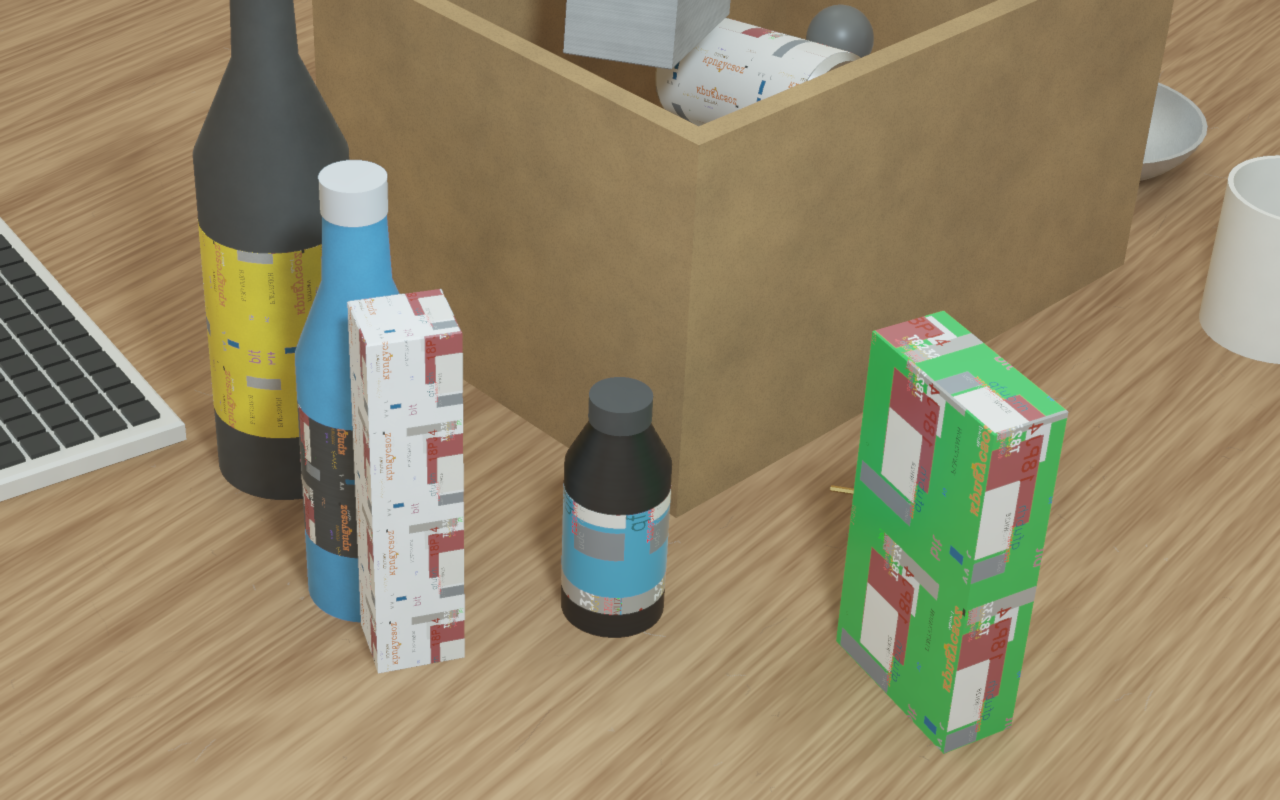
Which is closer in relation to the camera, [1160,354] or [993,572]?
[993,572]

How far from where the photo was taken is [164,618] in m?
1.070

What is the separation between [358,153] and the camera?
1.243 meters

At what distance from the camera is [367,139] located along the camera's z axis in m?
1.231

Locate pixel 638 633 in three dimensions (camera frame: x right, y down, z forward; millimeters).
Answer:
(-1, 114, 1074)

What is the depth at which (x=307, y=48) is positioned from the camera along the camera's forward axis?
1600 millimetres

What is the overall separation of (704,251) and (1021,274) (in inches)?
11.95

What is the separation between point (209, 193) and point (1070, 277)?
55.2cm

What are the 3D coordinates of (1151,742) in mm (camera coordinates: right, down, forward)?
(239, 160, 1025)

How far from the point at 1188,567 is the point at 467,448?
0.387m

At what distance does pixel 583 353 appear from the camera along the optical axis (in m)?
1.158

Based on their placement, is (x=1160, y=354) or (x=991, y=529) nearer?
(x=991, y=529)

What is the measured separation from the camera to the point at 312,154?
41.47 inches

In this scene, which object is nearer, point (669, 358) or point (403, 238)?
point (669, 358)

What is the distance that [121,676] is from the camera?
1.034 metres

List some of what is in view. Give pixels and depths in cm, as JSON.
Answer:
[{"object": "bottle", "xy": [616, 514], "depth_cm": 102.8}]

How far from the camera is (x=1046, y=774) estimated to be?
1.004 m

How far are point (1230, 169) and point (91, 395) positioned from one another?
2.562 feet
